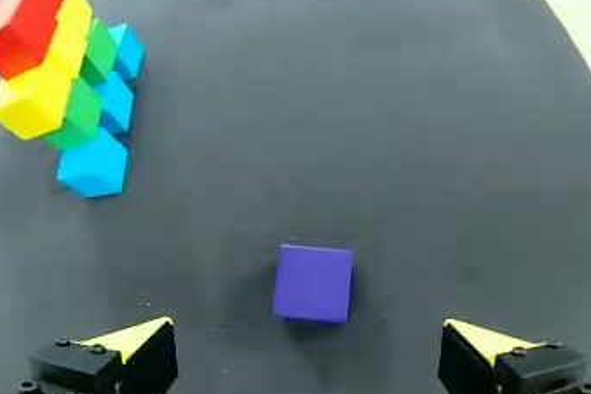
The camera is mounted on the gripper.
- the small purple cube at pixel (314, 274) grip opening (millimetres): 30
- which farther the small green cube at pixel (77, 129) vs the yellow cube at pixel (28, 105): small green cube
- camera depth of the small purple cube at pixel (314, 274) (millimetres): 146
